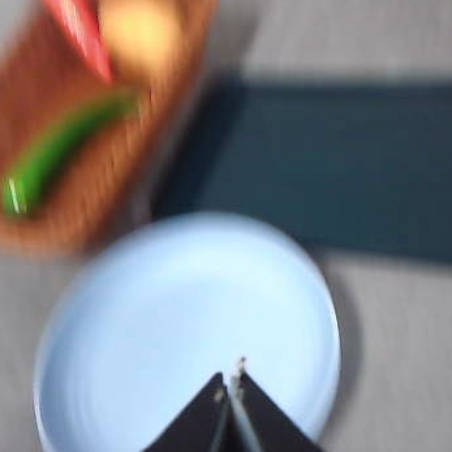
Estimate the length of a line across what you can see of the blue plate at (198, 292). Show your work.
Actual size ≈ 19.8 cm
Edge pixels: (36, 379), (332, 305)
Size in the image = sqrt((332 - 36)^2 + (379 - 305)^2) = 305 px
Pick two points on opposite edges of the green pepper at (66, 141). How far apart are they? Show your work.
Actual size ≈ 13.8 cm
Edge pixels: (2, 208), (113, 93)
Size in the image = sqrt((113 - 2)^2 + (208 - 93)^2) = 160 px
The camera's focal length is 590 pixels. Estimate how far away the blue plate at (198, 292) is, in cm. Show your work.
Depth = focal length * actual size / size in the image = 590 * 19.8 / 305 = 38.3 cm
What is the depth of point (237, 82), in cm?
50.0
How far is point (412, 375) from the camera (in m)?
0.340
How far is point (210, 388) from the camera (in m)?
0.119
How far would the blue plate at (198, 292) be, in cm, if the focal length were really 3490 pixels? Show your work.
Depth = focal length * actual size / size in the image = 3490 * 19.8 / 305 = 226.6 cm
